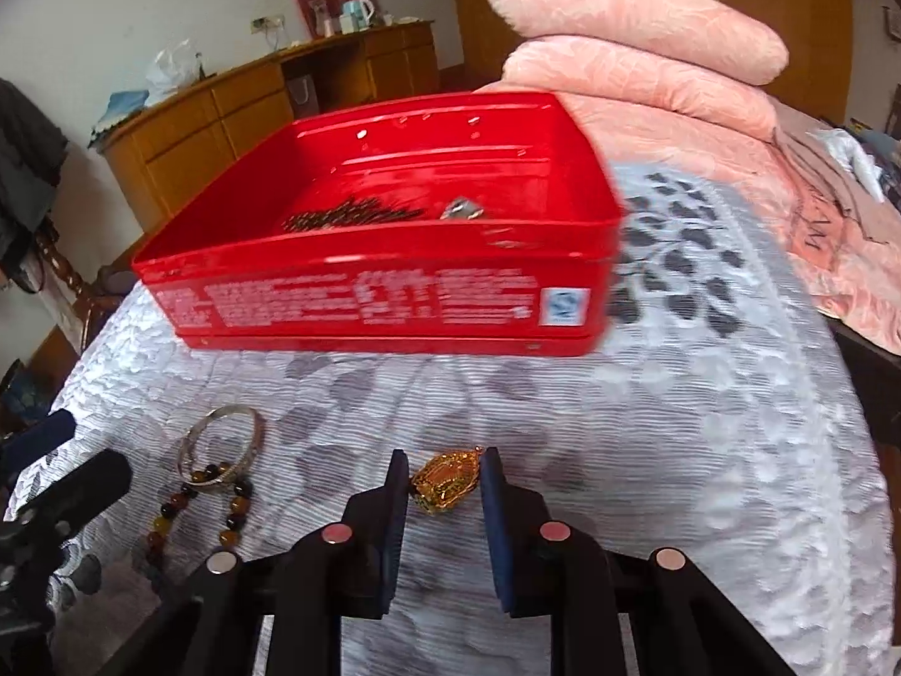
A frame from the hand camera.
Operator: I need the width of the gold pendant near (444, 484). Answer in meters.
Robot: 0.016m
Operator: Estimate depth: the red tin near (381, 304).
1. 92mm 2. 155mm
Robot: 2. 155mm
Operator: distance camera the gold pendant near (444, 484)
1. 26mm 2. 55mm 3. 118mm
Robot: 3. 118mm
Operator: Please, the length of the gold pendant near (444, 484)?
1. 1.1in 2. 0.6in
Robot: 1. 1.1in
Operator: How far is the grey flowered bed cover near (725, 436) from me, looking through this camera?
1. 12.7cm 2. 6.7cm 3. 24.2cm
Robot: 1. 12.7cm
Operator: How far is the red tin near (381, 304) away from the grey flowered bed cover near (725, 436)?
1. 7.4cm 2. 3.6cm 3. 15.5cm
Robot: 3. 15.5cm
